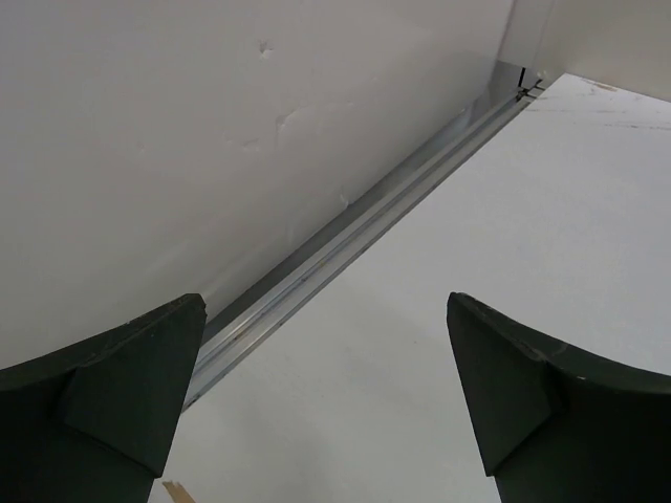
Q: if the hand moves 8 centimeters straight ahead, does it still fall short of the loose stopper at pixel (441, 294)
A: Can't see any loose stopper.
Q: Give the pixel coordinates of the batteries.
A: No batteries in view.
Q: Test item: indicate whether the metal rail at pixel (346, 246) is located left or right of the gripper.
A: Right.
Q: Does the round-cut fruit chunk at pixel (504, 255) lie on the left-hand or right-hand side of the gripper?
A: Round-cut fruit chunk not visible.
